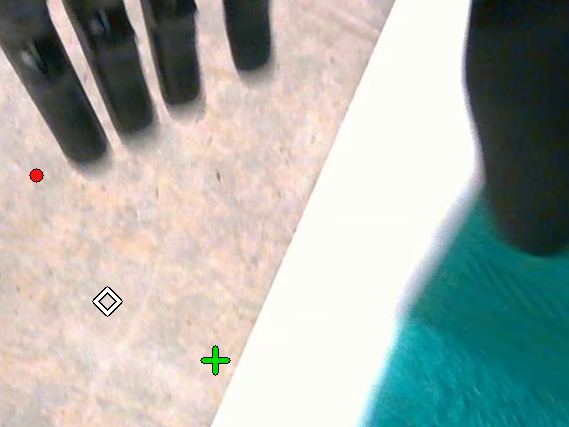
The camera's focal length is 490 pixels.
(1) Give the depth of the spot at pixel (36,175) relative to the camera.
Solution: ~47.4cm
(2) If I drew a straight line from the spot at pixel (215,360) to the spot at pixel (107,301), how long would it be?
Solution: ~13.0cm
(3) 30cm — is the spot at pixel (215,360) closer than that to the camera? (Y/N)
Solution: N
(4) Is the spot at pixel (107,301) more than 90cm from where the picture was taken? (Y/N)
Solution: N
